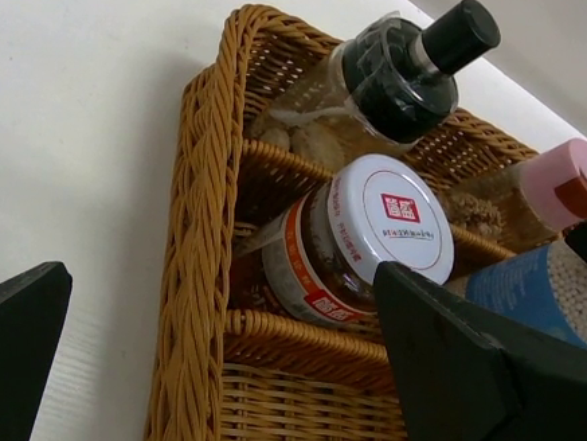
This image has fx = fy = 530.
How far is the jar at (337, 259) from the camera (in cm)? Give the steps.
Actual size: about 5.6 cm
Endpoints: (308, 194), (363, 316)
Apparent size = sqrt((363 - 308)^2 + (316 - 194)^2) = 134 px
Distance = focal length * actual size / apparent size = 530 * 5.6 / 134 = 22.1 cm
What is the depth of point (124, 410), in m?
0.228
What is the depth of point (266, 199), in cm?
28.2
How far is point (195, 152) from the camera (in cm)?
27.4
